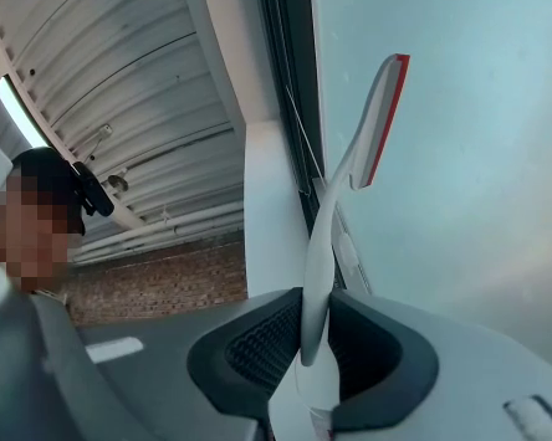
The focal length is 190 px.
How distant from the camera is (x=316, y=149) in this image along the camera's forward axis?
1.931ft

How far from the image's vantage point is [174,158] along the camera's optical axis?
5.414ft

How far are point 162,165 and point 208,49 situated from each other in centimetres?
115.9

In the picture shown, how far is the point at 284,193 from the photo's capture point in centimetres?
80.7

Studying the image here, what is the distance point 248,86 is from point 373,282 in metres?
1.23

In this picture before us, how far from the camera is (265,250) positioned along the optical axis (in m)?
0.69

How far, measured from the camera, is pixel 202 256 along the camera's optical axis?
2042 mm

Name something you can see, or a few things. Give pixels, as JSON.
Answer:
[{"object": "squeegee", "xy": [353, 155]}, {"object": "window glass", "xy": [547, 134]}]

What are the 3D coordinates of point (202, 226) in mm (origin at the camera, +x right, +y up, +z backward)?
(-749, -70, -1928)

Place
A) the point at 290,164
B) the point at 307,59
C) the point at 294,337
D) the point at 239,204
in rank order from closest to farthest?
1. the point at 294,337
2. the point at 307,59
3. the point at 290,164
4. the point at 239,204

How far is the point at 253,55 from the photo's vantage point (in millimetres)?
857

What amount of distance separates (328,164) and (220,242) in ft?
5.65

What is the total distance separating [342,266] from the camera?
0.50 meters

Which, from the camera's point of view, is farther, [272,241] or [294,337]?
[272,241]

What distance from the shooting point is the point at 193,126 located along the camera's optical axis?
141.2 cm

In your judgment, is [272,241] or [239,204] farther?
[239,204]

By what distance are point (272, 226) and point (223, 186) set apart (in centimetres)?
142.7

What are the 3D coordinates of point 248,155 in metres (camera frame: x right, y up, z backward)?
(-0.160, 0.347, -1.004)
